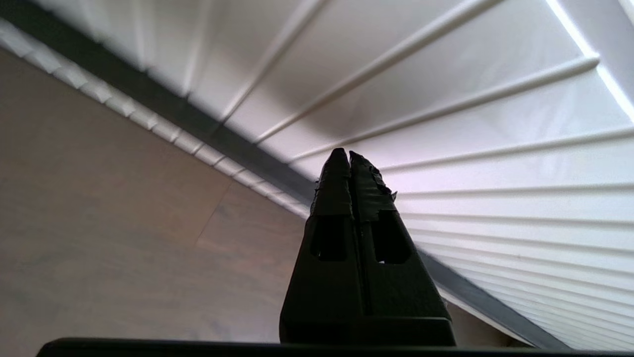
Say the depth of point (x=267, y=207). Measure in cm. 43.9 centimeters.
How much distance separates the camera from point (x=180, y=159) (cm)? 39.7 centimeters.
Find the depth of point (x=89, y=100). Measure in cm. 36.1 centimeters.
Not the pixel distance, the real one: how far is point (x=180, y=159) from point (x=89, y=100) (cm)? 11.7 centimeters.
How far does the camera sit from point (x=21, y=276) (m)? 0.324 meters.
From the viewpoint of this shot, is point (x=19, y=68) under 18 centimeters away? No.
